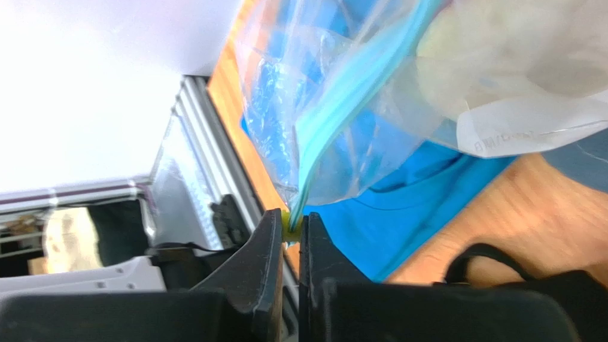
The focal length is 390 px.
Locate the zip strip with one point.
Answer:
(343, 112)

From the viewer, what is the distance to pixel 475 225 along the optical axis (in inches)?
10.65

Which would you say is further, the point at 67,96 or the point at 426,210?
the point at 67,96

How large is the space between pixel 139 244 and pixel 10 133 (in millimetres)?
320

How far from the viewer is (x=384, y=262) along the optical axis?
1.046 ft

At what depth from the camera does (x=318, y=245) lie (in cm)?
10.4

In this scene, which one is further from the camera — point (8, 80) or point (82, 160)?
point (82, 160)

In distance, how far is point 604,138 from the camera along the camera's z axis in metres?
0.150

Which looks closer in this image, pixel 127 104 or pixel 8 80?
pixel 8 80

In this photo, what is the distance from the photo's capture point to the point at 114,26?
0.475 meters

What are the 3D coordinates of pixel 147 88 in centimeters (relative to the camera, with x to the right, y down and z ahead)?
(-24.3, -12.8, 58.7)

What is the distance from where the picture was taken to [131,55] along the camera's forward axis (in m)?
0.523

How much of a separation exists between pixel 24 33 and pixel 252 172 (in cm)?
31.0

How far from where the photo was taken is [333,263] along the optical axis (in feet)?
0.300

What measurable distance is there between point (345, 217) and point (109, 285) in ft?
0.723

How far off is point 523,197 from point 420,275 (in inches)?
4.02

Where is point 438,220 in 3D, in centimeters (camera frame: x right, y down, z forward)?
(9.6, 3.5, 27.8)

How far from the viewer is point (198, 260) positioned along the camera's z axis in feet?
1.436

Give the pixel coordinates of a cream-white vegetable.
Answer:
(523, 40)
